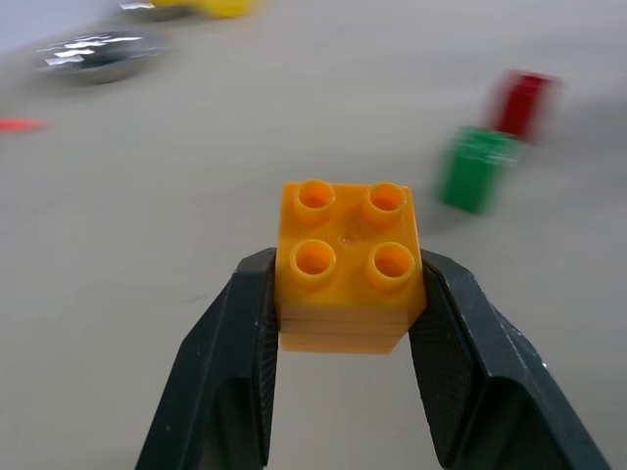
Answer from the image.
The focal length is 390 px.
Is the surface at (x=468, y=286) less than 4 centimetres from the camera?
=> no
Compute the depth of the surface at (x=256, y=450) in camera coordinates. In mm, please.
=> The surface at (x=256, y=450) sits about 68 millimetres away.
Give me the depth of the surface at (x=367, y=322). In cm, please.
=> Maybe 8.9 centimetres.
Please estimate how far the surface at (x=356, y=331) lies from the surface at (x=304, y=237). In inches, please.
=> The distance is about 1.0 inches.
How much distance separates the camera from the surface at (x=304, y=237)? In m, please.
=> Somewhere near 0.091 metres.
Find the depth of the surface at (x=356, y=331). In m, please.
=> I'd estimate 0.093 metres.
